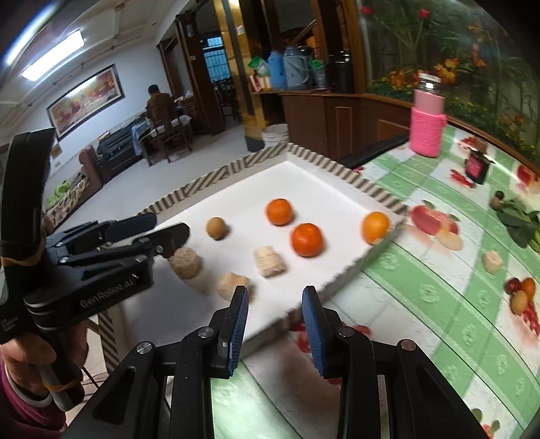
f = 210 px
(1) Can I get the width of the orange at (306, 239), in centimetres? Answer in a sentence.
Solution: The breadth of the orange at (306, 239) is about 3.3 cm.
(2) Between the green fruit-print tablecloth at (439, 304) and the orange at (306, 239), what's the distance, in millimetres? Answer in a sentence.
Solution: From the green fruit-print tablecloth at (439, 304) to the orange at (306, 239) it is 152 mm.
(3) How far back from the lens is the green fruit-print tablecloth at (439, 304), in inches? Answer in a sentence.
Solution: The distance from the camera to the green fruit-print tablecloth at (439, 304) is 5.8 in.
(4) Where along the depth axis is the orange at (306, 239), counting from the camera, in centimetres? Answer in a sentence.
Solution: Along the camera's viewing axis, the orange at (306, 239) is 18.9 cm out.
